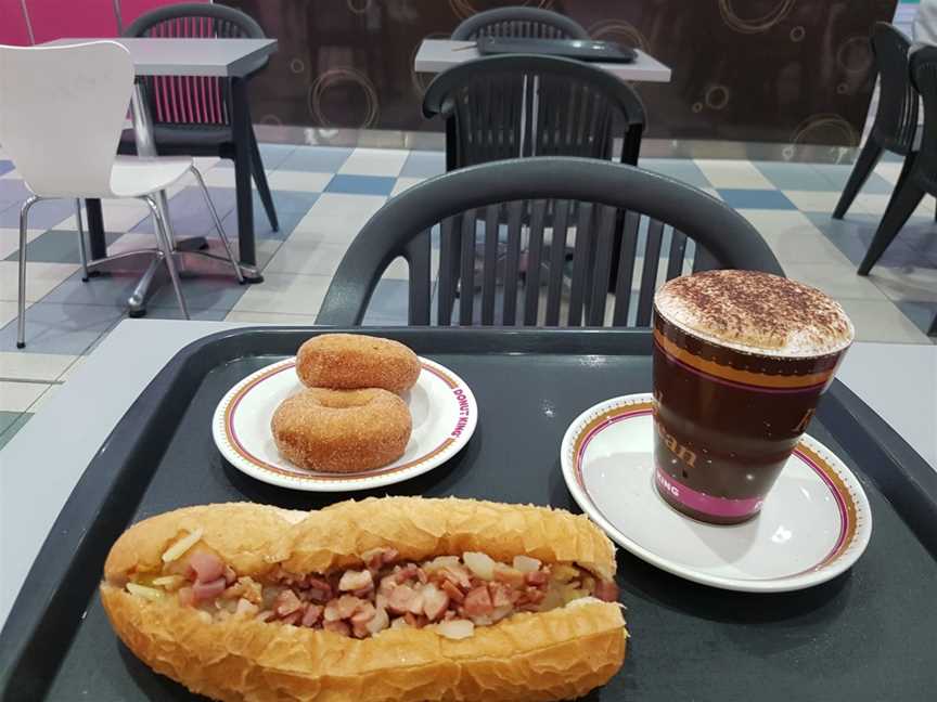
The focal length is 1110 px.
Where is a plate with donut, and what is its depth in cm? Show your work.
Location: (344, 416)
Endpoints: (212, 429), (476, 405)
Size in the image = √((476 - 212)² + (429 - 405)²) = 265 px
Actual size ≈ 14.8 cm
Distance = focal length · actual size / size in the image = 1110 · 14.8 / 265 = 62.0 cm
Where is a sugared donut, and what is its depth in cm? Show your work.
Location: (342, 429)
Endpoints: (271, 429), (411, 427)
Size in the image = √((411 - 271)² + (429 - 427)²) = 140 px
Actual size ≈ 7.4 cm
Distance = focal length · actual size / size in the image = 1110 · 7.4 / 140 = 58.7 cm
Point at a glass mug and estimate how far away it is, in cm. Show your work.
Location: (735, 399)
Endpoints: (688, 514), (785, 280)
Size in the image = √((785 - 688)² + (514 - 280)²) = 253 px
Actual size ≈ 11.8 cm
Distance = focal length · actual size / size in the image = 1110 · 11.8 / 253 = 51.8 cm
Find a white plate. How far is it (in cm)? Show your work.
Location: (702, 550)
Endpoints: (561, 462), (862, 550)
Size in the image = √((862 - 561)² + (550 - 462)²) = 314 px
Actual size ≈ 15.8 cm
Distance = focal length · actual size / size in the image = 1110 · 15.8 / 314 = 55.9 cm
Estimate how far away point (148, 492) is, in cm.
58.2
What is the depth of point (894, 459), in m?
0.608
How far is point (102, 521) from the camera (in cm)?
54.6
